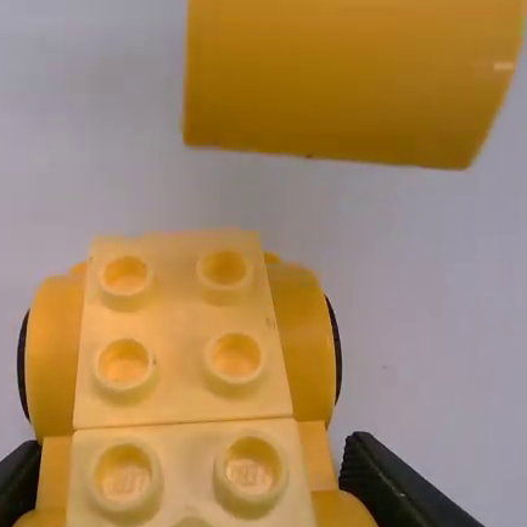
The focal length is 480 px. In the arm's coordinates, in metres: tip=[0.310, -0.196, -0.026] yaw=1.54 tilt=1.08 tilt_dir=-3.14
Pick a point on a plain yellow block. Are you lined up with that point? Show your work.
Plain yellow block: at (341, 76)
Spot straight below the gripper: (195, 465)
Gap right in the image ≈ 0.019 m
Gap up in the image ≈ 0.018 m
Image right, in the arm's axes = (cos(yaw), sin(yaw)) = (cos(1.54), sin(1.54)) = (0.031, 1.000)
Image up, in the arm's axes = (-sin(yaw), cos(yaw)) = (-1.000, 0.031)
Move = gap right × image right + gap up × image up = 0.019 × (0.031, 1.000) + 0.018 × (-1.000, 0.031) = (-0.017, 0.020) m
Target = tip + move = (0.310, -0.196) + (-0.017, 0.020) = (0.293, -0.176) m
Length of the move = √((-0.017)² + 0.020²) = 0.026 m
Lined up (within 0.02 m)? 0.026 ≥ 0.02, so no
